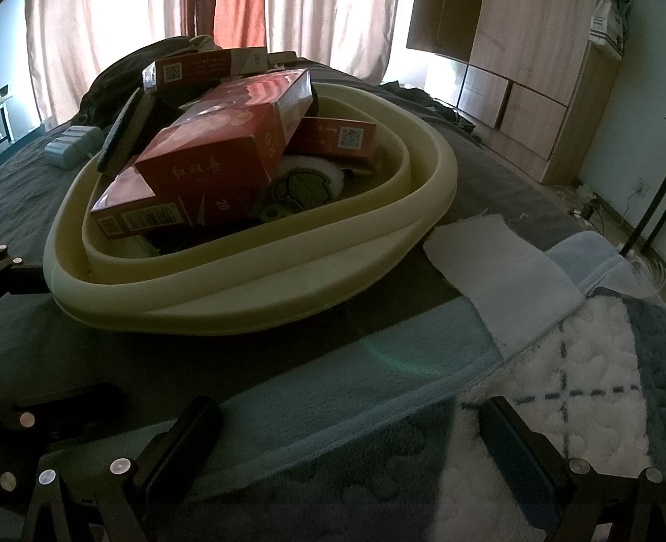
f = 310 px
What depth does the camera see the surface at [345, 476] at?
About 11.1 centimetres
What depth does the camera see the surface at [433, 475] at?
About 11.0 centimetres
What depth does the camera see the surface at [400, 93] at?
About 171.2 centimetres
